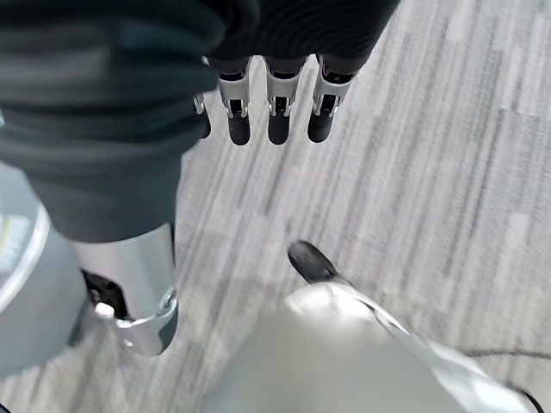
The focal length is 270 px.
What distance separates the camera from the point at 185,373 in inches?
24.22

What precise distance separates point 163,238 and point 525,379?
772 millimetres

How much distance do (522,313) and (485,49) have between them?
0.59 metres

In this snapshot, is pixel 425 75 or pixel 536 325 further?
pixel 425 75

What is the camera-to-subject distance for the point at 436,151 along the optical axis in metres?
0.61

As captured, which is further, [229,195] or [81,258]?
[229,195]

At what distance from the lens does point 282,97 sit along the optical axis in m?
0.16

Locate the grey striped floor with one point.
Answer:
(447, 172)

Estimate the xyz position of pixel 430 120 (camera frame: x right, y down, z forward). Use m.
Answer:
(0.381, -0.223, 0.616)

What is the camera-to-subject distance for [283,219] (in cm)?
62.7

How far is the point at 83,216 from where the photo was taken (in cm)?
5.7

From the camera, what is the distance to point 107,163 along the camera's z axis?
5.3 centimetres

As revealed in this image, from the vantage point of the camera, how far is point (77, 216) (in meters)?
0.06

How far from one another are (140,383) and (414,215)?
0.72 metres

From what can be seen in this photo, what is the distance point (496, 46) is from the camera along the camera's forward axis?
0.62 m

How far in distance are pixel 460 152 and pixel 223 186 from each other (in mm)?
535

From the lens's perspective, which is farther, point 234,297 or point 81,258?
point 234,297

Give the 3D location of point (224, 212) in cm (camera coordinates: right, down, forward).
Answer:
(-9.0, -1.6, 64.8)
